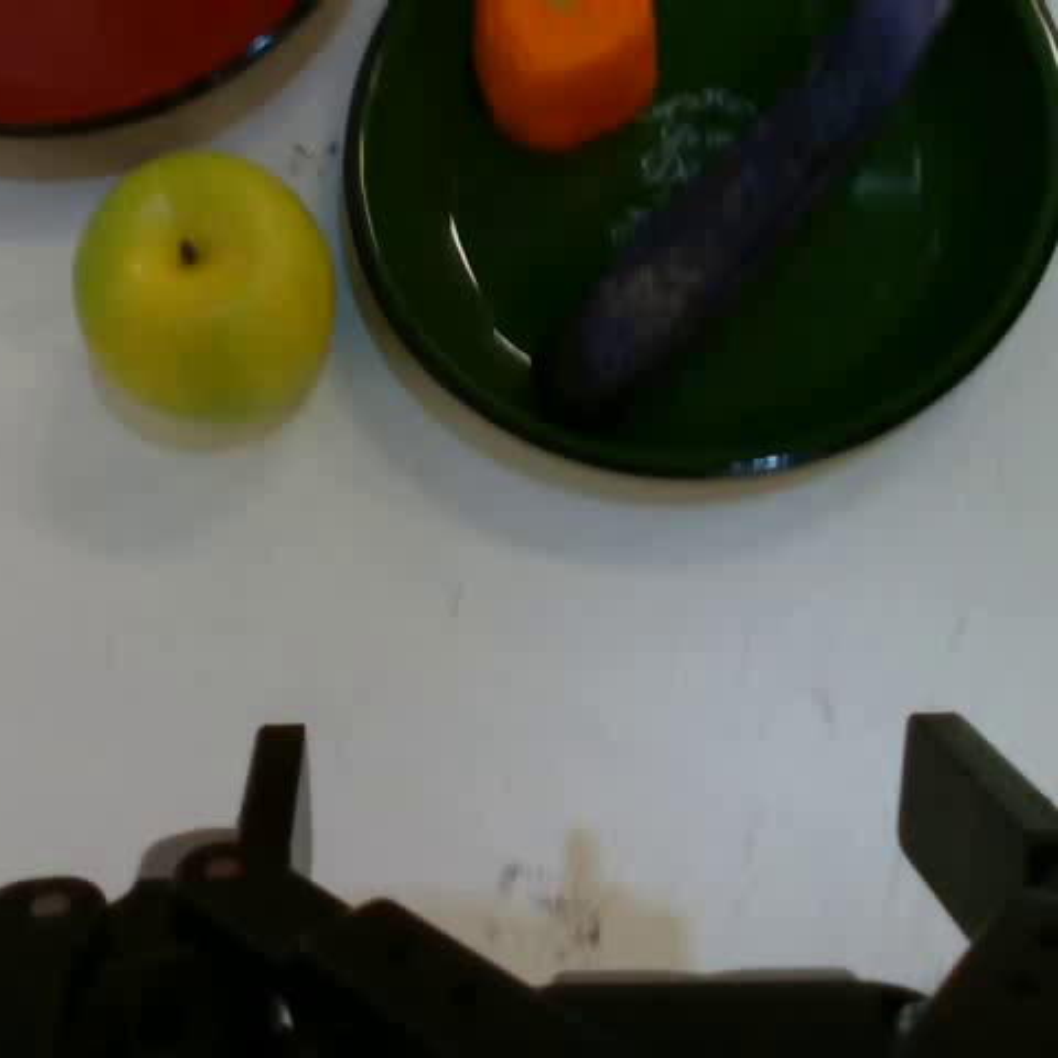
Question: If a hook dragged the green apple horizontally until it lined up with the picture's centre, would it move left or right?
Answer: Right.

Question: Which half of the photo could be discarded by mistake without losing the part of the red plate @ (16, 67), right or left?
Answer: Right.

